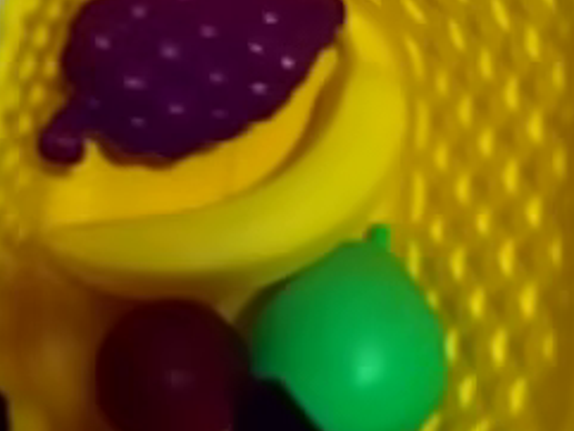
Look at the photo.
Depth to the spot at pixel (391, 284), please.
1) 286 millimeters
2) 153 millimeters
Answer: 1
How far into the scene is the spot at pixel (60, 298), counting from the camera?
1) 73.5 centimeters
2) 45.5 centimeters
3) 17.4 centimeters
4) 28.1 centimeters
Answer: 4
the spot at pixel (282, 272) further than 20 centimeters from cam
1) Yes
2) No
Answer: 1
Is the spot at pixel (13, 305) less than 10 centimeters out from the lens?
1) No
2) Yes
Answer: 1
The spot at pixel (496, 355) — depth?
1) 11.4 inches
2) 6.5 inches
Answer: 1
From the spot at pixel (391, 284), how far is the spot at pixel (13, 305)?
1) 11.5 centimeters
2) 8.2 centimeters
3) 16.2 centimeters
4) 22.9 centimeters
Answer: 1
